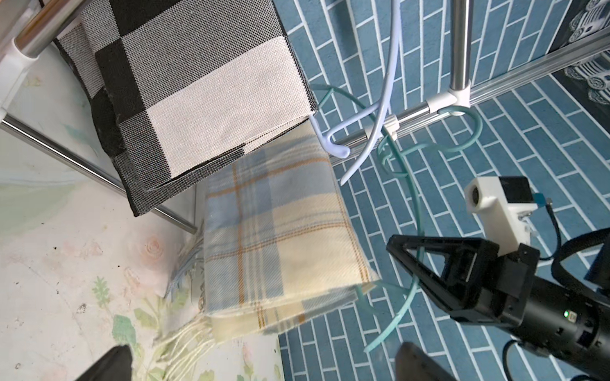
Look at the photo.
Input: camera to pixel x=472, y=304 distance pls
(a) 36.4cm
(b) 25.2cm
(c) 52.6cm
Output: (b)
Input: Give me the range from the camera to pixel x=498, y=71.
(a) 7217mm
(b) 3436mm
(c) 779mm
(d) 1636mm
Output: (c)
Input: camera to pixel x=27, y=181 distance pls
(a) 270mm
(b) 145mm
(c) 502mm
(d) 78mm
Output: (a)
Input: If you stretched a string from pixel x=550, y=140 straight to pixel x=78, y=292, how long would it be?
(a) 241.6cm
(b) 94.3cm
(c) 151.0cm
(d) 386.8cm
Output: (b)
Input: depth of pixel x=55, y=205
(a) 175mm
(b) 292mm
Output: (b)
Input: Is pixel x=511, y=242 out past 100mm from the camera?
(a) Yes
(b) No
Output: (a)
